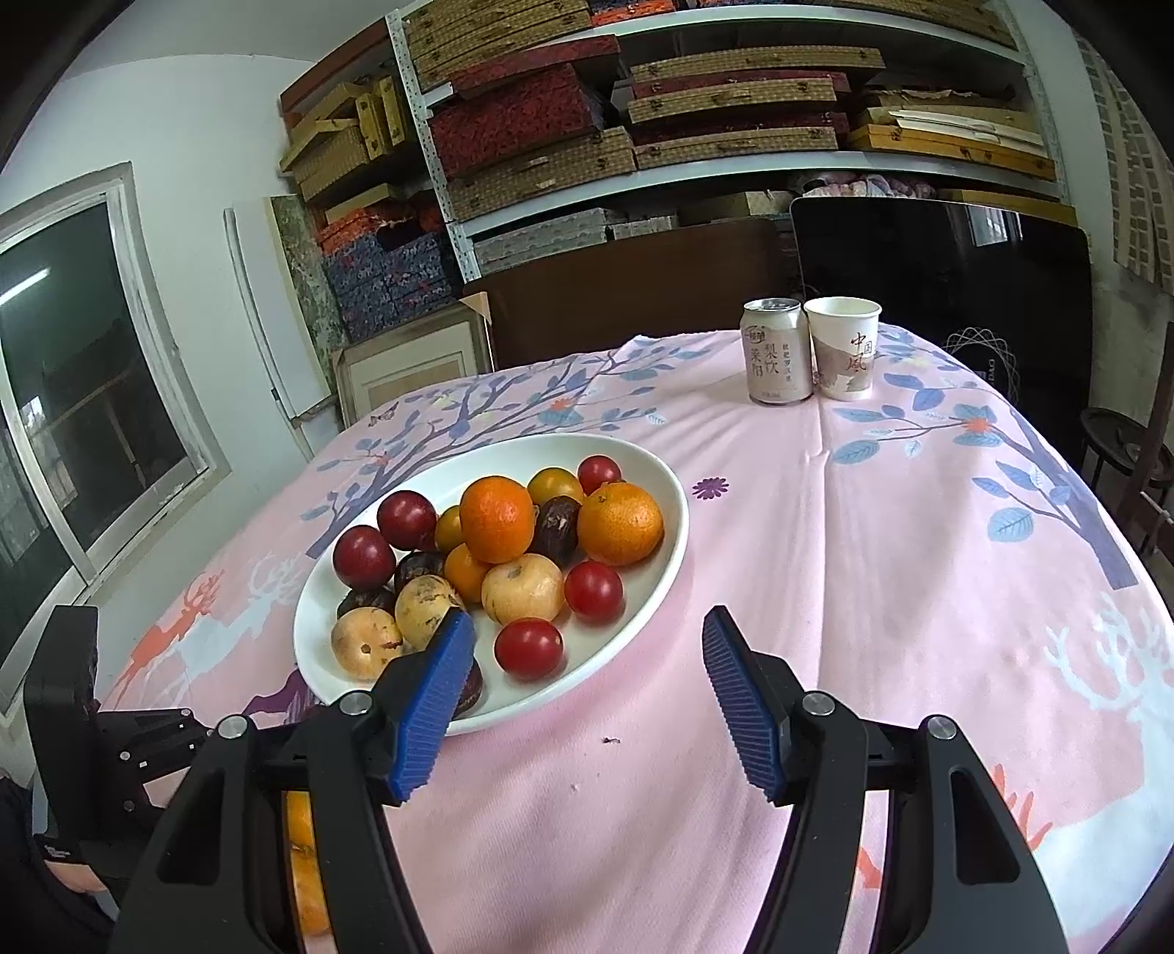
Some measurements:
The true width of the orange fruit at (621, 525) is 0.046 m.
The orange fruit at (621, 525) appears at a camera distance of 0.235 m.
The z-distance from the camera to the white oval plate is 0.362 m.
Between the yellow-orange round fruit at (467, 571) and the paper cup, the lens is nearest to the yellow-orange round fruit.
